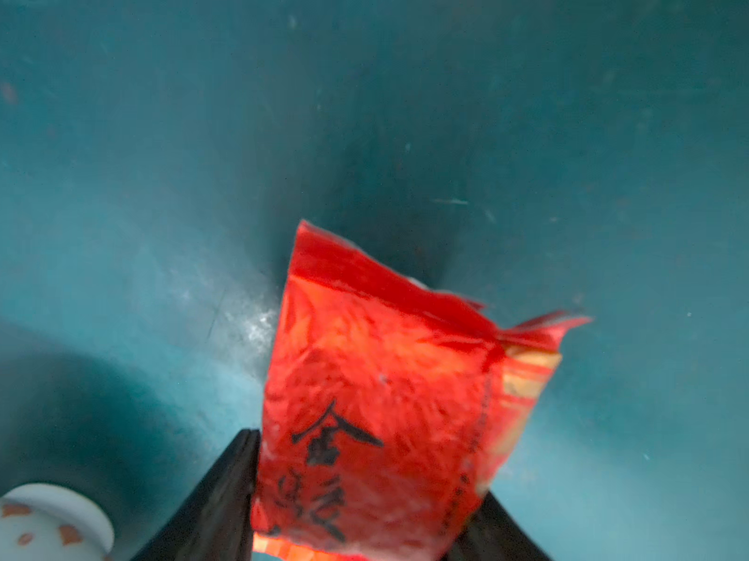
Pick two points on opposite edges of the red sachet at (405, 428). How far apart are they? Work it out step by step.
Physical size ≈ 5.1 cm
Endpoints: (266, 381), (504, 462)
Size in the image = √((504 - 266)² + (462 - 381)²) = 251 px
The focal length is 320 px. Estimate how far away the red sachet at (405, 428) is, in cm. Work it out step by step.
Depth = focal length · physical size / size in the image = 320 · 5.1 / 251 = 6.5 cm
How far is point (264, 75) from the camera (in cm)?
7.9
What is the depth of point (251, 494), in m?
0.09
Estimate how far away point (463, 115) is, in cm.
8.1
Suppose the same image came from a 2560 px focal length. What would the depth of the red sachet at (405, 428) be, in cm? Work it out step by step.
Depth = focal length · physical size / size in the image = 2560 · 5.1 / 251 = 52.0 cm
